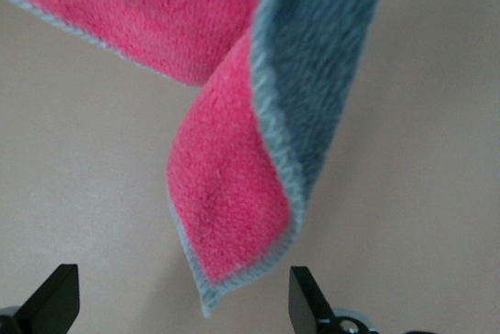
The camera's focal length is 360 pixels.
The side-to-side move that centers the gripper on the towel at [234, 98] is 1.8 cm right.
